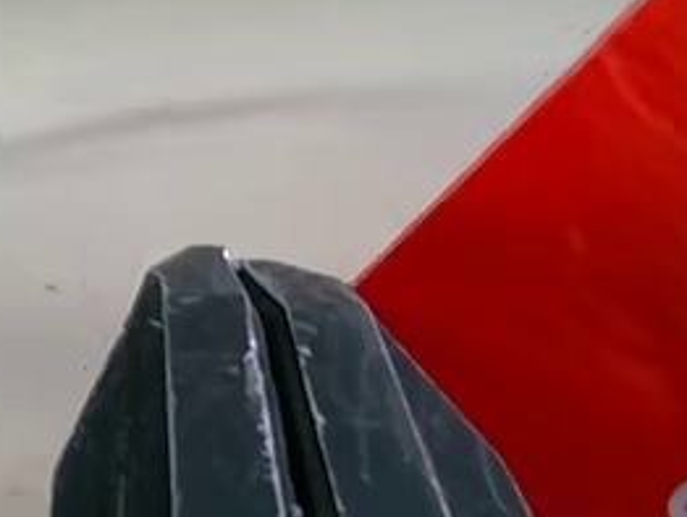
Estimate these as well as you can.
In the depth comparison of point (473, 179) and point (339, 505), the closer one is point (339, 505).
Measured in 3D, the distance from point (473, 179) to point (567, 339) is 1.9 centimeters.
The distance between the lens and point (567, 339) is 11.2 centimeters.
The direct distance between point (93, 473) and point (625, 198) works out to 7.0 centimeters.
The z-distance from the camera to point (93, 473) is 6.6 centimeters.
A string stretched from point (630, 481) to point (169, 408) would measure 5.9 centimeters.
